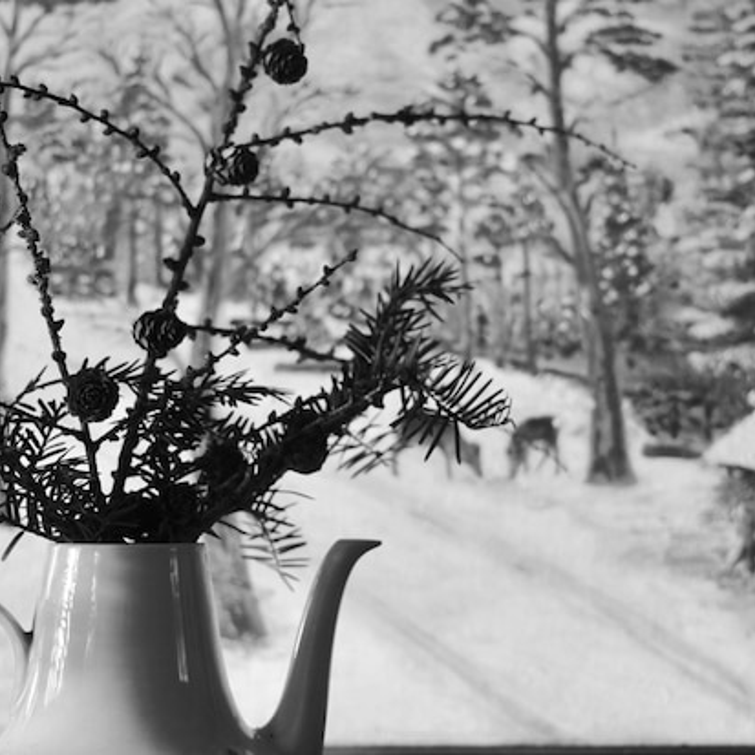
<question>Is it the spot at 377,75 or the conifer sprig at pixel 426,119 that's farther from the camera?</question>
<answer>the spot at 377,75</answer>
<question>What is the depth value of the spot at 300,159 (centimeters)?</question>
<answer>169.1 cm</answer>
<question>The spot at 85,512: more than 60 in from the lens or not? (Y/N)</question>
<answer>N</answer>
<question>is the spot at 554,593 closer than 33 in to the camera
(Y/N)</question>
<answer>N</answer>
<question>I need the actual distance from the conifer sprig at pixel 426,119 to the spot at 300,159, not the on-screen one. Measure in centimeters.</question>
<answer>50.7 cm</answer>
